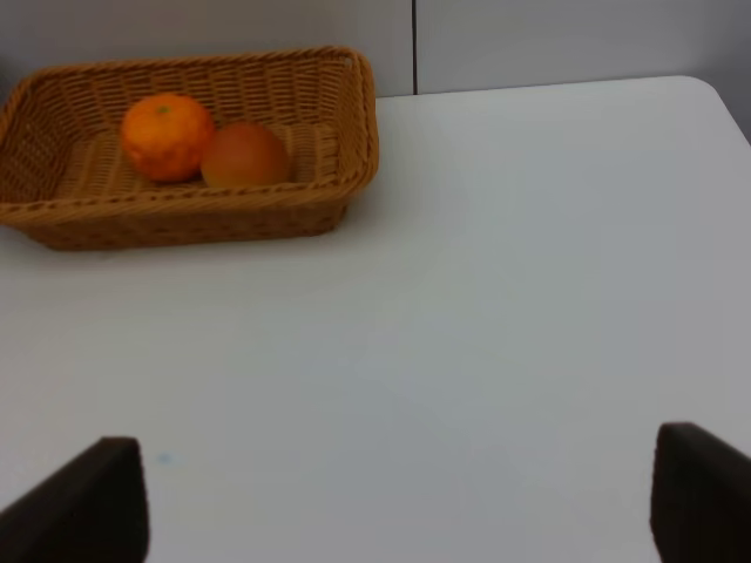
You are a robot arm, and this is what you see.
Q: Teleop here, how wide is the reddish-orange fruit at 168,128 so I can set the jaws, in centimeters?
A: That'd be about 6.8 centimeters.
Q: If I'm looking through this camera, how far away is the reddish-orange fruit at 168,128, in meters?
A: Looks like 0.550 meters.
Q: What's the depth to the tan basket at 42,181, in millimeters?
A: It's 577 millimeters away.
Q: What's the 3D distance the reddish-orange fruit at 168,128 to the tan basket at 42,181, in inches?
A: About 4.6 inches.
